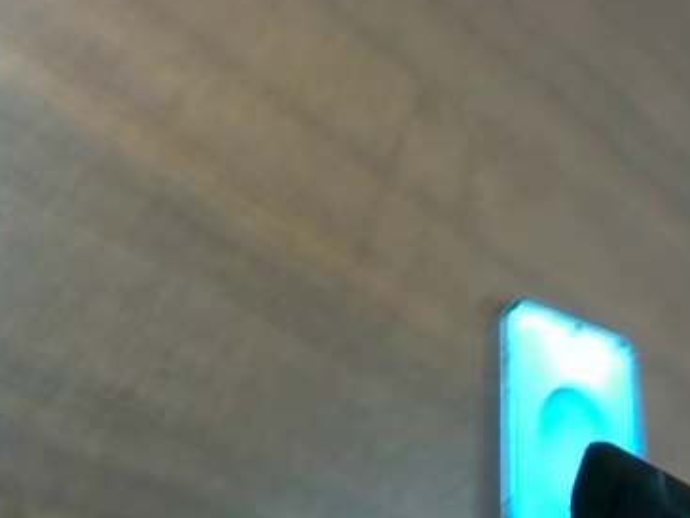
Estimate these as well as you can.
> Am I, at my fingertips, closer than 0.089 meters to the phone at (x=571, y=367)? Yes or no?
No
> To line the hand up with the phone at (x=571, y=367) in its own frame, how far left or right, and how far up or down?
Right: 0.107 meters, down: 0.067 meters
